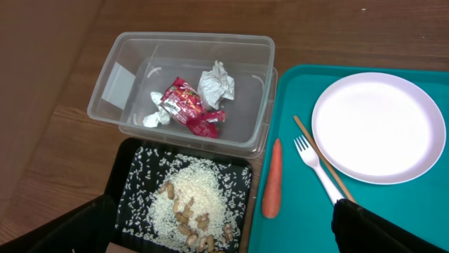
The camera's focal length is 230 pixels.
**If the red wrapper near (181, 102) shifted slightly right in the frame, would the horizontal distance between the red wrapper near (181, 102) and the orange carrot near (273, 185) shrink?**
yes

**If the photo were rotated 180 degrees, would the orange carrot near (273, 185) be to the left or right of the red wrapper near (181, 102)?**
left

